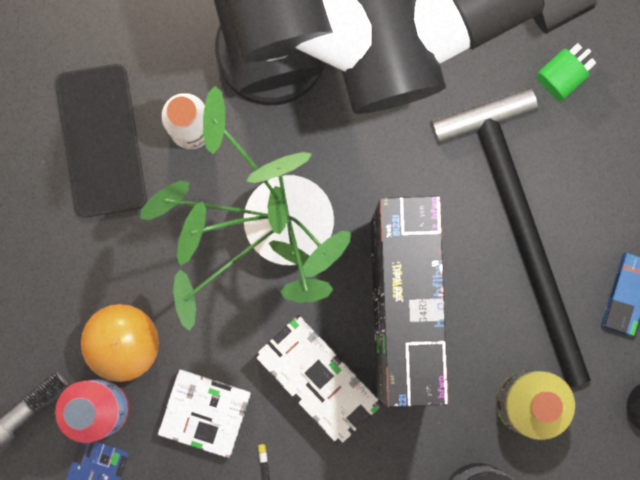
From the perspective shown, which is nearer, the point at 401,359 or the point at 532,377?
the point at 401,359

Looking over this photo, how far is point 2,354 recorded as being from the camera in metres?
1.866

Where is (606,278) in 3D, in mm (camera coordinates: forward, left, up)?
(1871, -303, -41)

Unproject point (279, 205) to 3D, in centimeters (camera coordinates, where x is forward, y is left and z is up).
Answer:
(163.1, 3.7, 3.2)

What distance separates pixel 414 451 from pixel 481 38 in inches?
18.51

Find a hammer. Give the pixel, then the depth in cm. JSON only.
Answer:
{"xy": [519, 214], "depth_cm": 185.0}

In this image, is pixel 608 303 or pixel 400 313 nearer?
pixel 400 313

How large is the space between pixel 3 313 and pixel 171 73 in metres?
0.310

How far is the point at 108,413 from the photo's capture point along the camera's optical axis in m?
1.737

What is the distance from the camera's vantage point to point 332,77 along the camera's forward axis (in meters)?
1.884

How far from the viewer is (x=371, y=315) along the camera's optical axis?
1868 millimetres

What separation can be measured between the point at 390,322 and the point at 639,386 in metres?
0.375

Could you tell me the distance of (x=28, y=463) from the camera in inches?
73.17

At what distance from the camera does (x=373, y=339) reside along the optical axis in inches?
73.50

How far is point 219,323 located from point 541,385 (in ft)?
1.164

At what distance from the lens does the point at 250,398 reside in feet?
6.112

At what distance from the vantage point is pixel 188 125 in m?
1.755
